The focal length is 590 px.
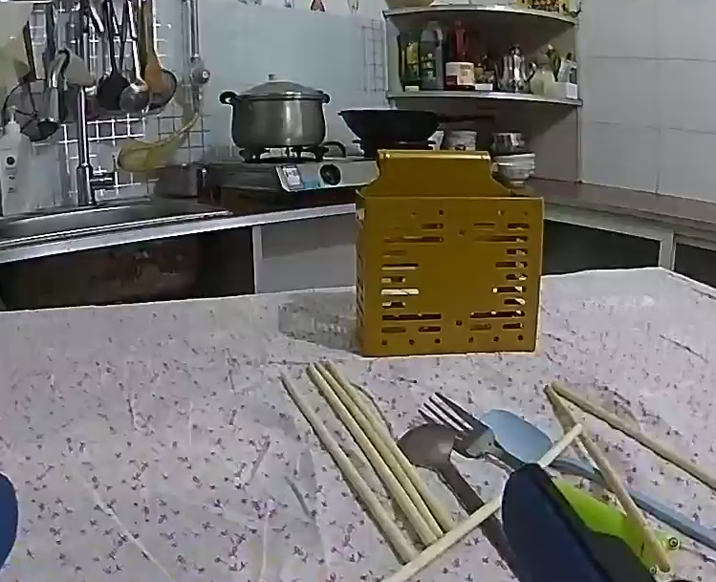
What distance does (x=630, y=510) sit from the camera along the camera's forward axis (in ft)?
0.84

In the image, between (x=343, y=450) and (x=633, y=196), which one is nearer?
(x=343, y=450)

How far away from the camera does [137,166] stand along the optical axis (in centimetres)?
152.8

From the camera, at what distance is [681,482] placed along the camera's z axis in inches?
11.70

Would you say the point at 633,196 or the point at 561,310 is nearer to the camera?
the point at 561,310

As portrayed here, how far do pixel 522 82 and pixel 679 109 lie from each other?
593 mm

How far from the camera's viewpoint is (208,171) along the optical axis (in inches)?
60.74

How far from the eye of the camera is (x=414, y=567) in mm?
234

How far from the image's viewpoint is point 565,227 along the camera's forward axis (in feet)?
5.49

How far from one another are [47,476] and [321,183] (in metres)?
1.15

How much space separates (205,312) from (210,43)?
135.1 centimetres

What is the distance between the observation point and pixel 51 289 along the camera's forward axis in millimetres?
1033

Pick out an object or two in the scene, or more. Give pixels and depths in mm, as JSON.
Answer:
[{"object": "green-handled utensil", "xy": [609, 516], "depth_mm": 259}]

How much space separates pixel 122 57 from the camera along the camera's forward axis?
1395mm

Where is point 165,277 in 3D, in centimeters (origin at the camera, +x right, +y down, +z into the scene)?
(-39.9, -3.0, 118.9)

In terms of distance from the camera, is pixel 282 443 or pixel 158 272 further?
pixel 158 272

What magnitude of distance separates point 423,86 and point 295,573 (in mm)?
2105

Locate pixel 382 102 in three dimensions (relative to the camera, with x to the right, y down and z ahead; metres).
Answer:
(0.109, -0.708, 2.162)
